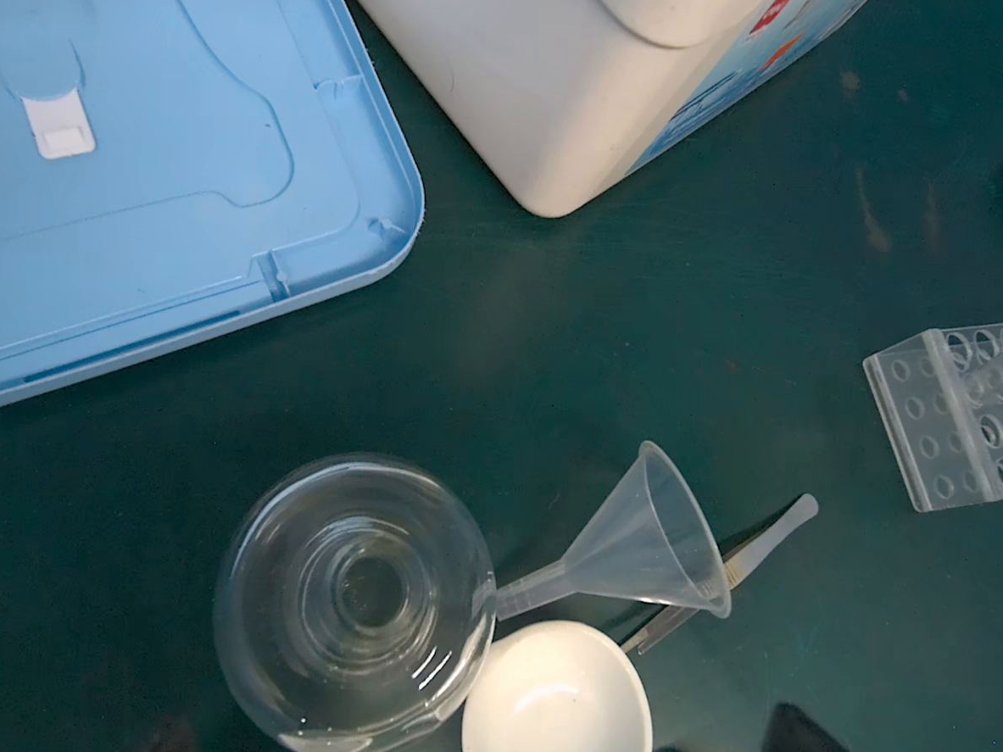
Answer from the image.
Where along the depth axis is the flask near <357, 605>, counting from the camera? Give it in cm.
14.7
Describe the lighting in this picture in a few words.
Dim, with soft reflections
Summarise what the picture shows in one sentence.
A dark green surface holds a clear glass vessel, a plastic funnel, a white bowl, tweezers and a clear plastic rack with holes, with a blue plastic lid or tray and a white container nearby.
Does the flask near <357, 605> measure wider than 4 centimeters across?
Yes.
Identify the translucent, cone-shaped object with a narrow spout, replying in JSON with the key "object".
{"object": "funnel"}
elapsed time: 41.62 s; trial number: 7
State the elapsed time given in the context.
The elapsed time is 41.62 s.
